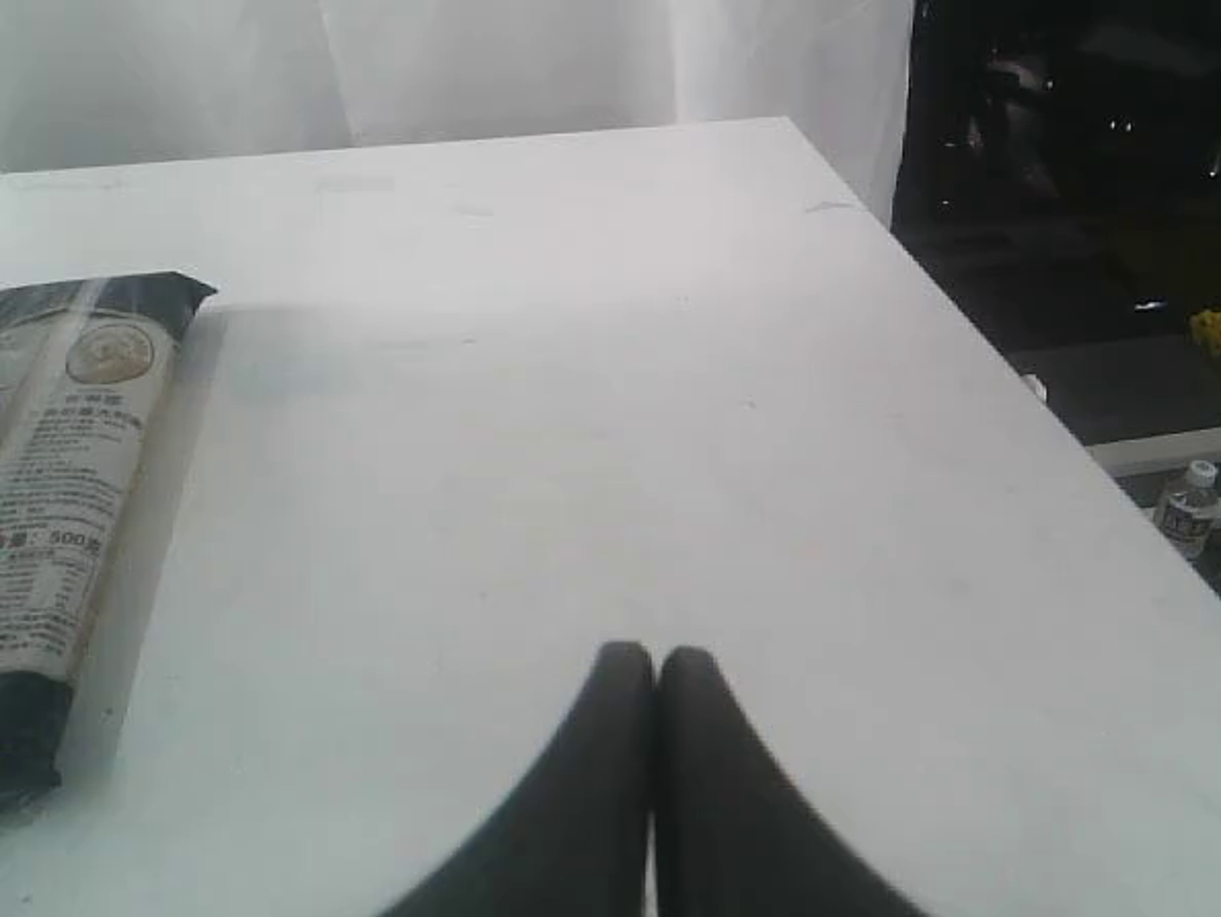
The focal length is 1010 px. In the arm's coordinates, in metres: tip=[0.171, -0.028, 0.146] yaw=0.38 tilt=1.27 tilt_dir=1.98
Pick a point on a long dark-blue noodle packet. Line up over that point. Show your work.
Long dark-blue noodle packet: pixel (89, 348)
Where the gripper would land: below the picture
Gap right in the picture ≈ -0.240 m
Gap up in the picture ≈ 0.285 m
Picture right, in the arm's axes = (cos(yaw), sin(yaw)) = (cos(0.38), sin(0.38)) = (0.929, 0.371)
Picture up, in the arm's axes = (-sin(yaw), cos(yaw)) = (-0.371, 0.929)
Move = gap right × picture right + gap up × picture up = -0.240 × (0.929, 0.371) + 0.285 × (-0.371, 0.929) = (-0.329, 0.176) m
Goal = tip + move = (0.171, -0.028) + (-0.329, 0.176) = (-0.158, 0.148) m
Length of the move = √((-0.329)² + 0.176²) = 0.373 m
Lined up before moving (within 0.02 m)? 0.373 ≥ 0.02, so no
